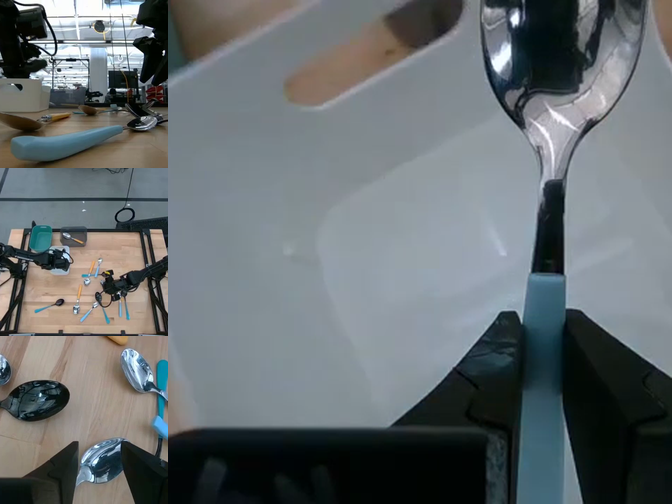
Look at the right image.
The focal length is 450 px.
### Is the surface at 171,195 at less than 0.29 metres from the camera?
Yes

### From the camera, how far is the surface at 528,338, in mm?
90 millimetres

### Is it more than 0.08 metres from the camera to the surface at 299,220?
Yes

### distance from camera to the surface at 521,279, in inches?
6.4 inches

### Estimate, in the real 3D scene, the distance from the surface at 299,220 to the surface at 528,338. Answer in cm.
11.4 centimetres

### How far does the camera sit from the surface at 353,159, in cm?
16.8 centimetres

